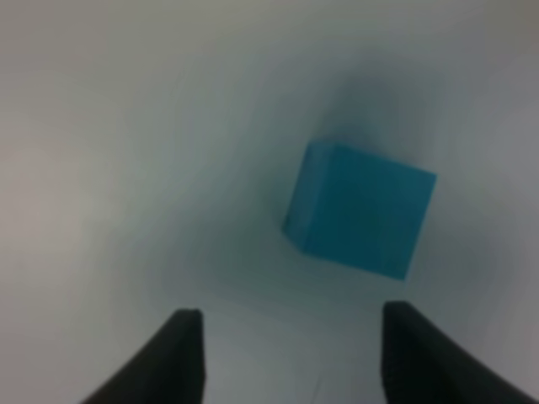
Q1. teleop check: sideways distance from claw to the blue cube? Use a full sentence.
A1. With respect to the gripper tips, the lateral displacement of the blue cube is 28 millimeters to the right.

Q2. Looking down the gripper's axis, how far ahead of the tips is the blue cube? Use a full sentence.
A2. Along where the gripper points, the separation between its tips and the blue cube is 61 millimeters.

